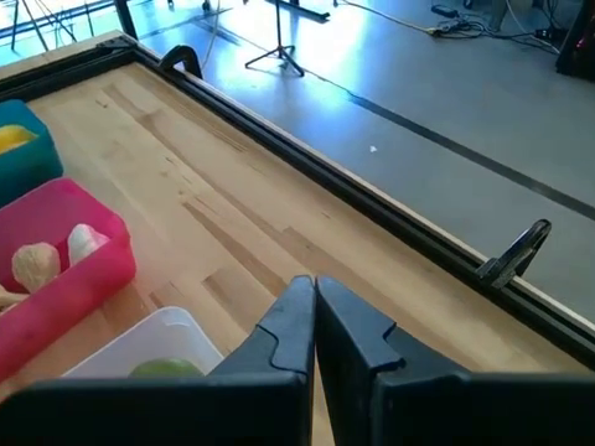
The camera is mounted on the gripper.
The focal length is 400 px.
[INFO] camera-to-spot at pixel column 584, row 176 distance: 1.77 m
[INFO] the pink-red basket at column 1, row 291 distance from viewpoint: 0.36 m
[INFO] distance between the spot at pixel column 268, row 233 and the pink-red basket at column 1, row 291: 0.26 m
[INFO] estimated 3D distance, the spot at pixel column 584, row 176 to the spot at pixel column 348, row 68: 1.40 m
